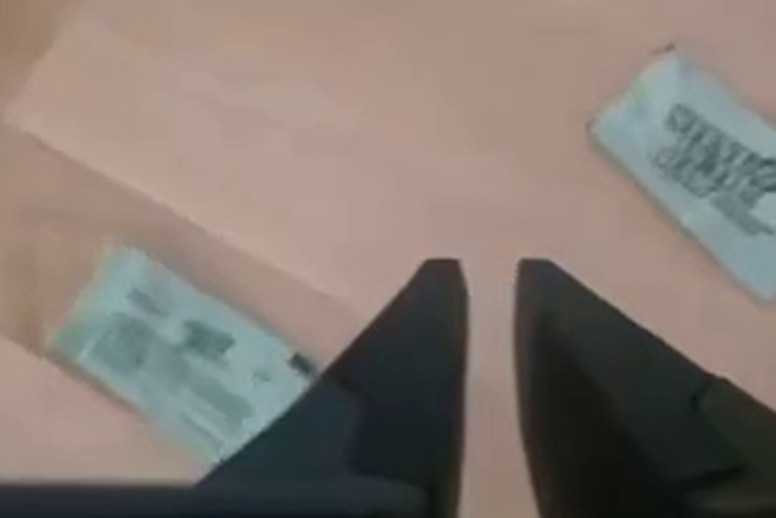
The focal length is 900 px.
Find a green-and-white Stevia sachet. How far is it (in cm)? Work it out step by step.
Pixel: (691, 143)
Edge pixels: (675, 219), (771, 122)
Size in pixels = √((771 - 675)² + (219 - 122)²) = 136 px
True size ≈ 3.6 cm
Distance from the camera = focal length × true size / size in pixels = 900 × 3.6 / 136 = 23.8 cm
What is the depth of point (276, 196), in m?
0.235
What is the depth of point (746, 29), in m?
0.237
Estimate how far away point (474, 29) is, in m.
0.243
